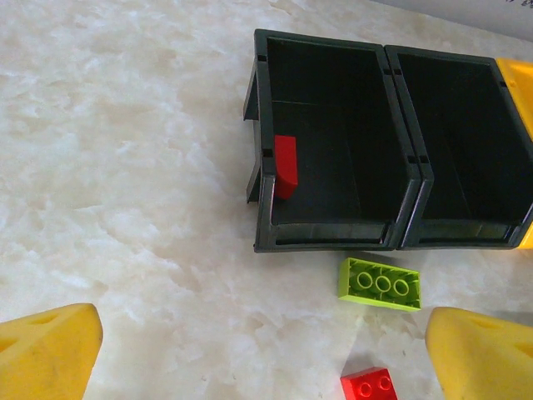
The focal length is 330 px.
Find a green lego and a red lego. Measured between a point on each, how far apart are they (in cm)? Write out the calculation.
Green lego: at (381, 284), depth ≈ 27.4 cm
Red lego: at (285, 162), depth ≈ 28.1 cm
Offset in the image plane ≈ 13.0 cm
Depth offset = 28.1 − 27.4 = 0.7 cm
Distance = √(offset in the image plane² + depth offset²) = √(13.0² + 0.7²) = 13.0 cm
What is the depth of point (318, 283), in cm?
27.8
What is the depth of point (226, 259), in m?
0.272
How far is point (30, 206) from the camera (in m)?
0.260
